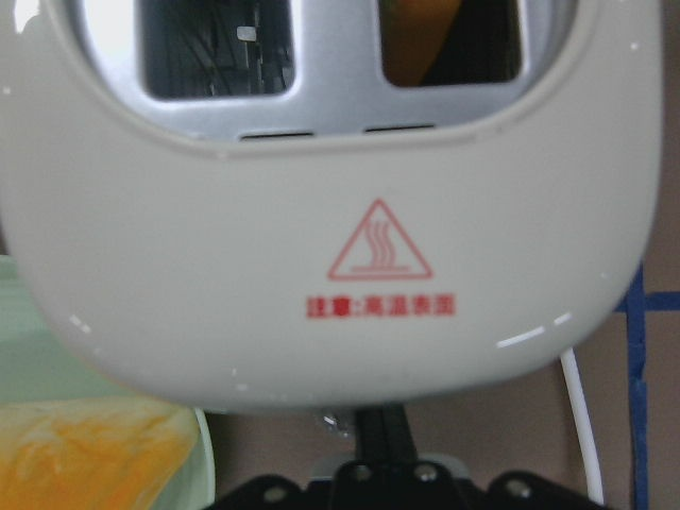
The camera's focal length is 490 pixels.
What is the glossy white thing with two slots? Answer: It is a toaster.
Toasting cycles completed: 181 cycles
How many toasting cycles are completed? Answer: 181 toasting cycles have been completed.
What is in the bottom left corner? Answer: bread on a green plate
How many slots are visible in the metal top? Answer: two
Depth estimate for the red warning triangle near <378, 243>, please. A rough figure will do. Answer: ~84 mm
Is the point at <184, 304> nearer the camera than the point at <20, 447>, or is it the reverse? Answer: The point at <184, 304>
